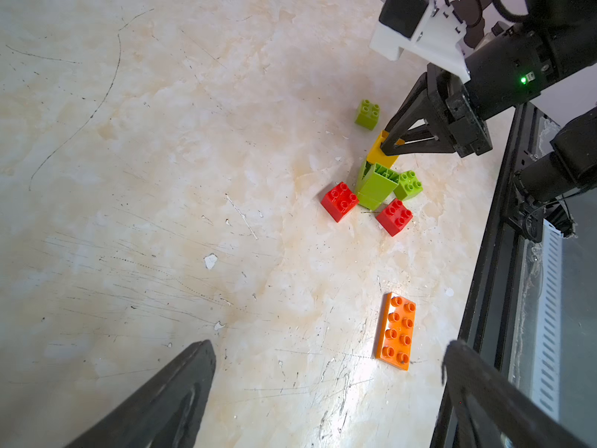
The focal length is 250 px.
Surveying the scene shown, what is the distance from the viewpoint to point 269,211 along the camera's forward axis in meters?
0.28

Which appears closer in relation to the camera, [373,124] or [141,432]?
[141,432]

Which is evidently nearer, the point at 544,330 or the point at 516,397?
the point at 516,397

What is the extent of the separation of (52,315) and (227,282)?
12.2 centimetres

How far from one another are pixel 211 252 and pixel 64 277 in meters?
0.11

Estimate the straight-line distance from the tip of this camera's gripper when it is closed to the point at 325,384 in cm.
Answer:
15.7

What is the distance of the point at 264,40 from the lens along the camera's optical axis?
0.40 m

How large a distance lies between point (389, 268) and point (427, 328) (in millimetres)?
72

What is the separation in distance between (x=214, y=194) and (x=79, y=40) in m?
0.24

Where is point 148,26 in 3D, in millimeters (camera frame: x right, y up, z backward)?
(-198, 248, -348)

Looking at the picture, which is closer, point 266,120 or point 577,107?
point 266,120

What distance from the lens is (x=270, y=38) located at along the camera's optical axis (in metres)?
0.40

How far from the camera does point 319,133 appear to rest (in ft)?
1.13

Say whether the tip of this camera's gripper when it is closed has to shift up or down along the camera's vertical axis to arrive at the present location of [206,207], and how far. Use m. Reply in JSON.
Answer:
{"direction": "up", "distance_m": 0.064}

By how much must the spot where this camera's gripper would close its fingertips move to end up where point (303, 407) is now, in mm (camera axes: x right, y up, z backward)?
(-5, -97, -120)

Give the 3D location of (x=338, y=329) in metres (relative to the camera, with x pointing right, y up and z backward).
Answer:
(0.041, -0.097, -0.248)

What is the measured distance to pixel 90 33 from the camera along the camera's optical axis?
1.050 feet

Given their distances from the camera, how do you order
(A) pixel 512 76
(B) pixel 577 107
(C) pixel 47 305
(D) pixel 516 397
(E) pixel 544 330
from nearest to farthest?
(D) pixel 516 397, (A) pixel 512 76, (C) pixel 47 305, (E) pixel 544 330, (B) pixel 577 107

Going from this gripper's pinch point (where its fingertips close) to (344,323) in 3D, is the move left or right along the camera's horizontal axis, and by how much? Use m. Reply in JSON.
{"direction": "right", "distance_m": 0.037}

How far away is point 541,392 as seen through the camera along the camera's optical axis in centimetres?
26.2

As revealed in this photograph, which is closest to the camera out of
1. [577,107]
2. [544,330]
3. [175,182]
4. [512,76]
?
[512,76]

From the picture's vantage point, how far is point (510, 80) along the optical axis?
0.608 feet

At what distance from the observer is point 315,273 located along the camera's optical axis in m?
0.26

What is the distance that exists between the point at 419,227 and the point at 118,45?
17.10 inches

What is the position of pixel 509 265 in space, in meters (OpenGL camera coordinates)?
(0.302, -0.056, -0.330)

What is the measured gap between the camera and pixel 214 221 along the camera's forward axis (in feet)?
0.86

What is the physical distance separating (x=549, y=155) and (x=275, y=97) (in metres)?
0.43
